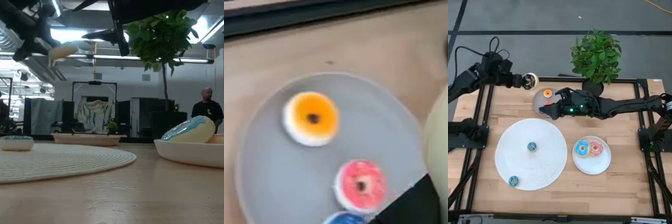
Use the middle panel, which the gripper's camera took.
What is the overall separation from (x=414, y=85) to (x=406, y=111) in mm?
55

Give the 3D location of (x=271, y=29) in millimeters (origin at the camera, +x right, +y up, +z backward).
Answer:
(-56, 75, -379)

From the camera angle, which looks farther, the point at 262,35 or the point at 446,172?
the point at 262,35

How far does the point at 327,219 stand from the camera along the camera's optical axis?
32.7cm

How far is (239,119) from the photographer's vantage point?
13.45 inches

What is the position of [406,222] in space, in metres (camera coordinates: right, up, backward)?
(0.013, -0.021, -0.072)

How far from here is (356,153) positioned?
0.372m

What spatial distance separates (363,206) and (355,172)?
31mm

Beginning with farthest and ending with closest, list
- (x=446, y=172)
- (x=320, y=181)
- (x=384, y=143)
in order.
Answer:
(x=384, y=143), (x=320, y=181), (x=446, y=172)

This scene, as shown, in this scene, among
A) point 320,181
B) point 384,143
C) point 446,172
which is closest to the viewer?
point 446,172

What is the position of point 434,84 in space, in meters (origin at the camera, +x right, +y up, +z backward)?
(0.118, 0.034, -0.449)

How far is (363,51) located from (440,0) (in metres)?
0.162

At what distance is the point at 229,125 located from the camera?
0.337 m

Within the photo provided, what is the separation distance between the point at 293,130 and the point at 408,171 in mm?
126

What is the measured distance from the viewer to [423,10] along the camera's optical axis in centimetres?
48.3

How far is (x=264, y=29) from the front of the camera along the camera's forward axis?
0.372 m

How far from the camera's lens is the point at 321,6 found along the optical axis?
0.395m

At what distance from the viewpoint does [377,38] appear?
43.5cm

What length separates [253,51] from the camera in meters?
0.368

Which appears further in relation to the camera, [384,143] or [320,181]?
[384,143]

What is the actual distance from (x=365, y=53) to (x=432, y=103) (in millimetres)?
96

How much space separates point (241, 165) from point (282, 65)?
0.350ft
